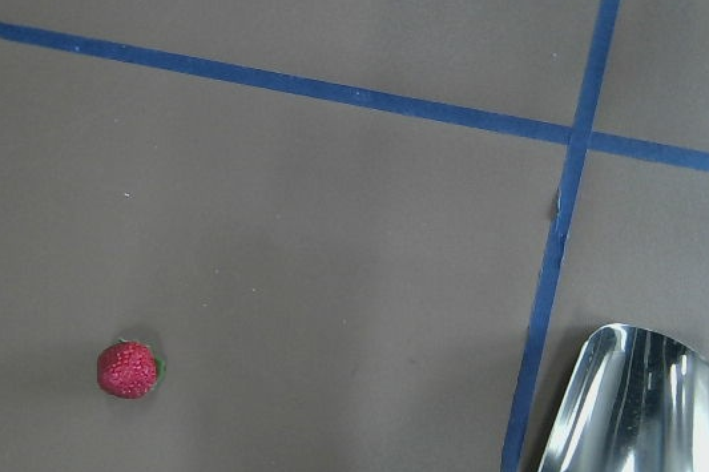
<question>Is the 0.67 in finger gap too small to fit the strawberry at column 129, row 370? (yes/no)</question>
<answer>yes</answer>
<question>The camera is staying still. Which way should the strawberry at column 129, row 370 move so it's centred from side to side in the photo?</question>
<answer>right</answer>
